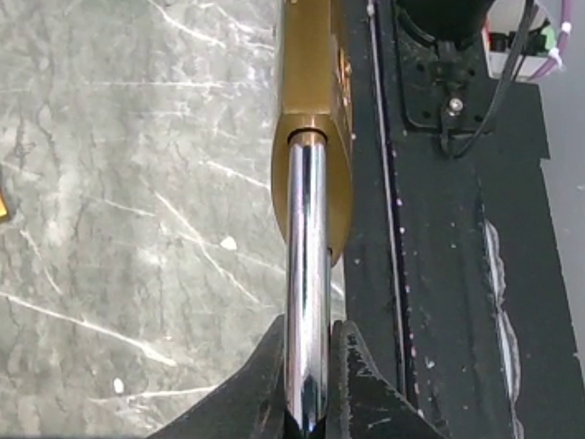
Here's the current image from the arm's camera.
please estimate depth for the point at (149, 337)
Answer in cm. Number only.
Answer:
37.9
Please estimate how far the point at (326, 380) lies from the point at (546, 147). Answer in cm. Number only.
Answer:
42.1
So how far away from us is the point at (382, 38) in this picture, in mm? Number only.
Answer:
489
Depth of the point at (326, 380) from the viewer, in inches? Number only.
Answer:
4.0
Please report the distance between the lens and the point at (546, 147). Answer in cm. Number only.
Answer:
47.2
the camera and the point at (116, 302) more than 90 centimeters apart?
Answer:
no
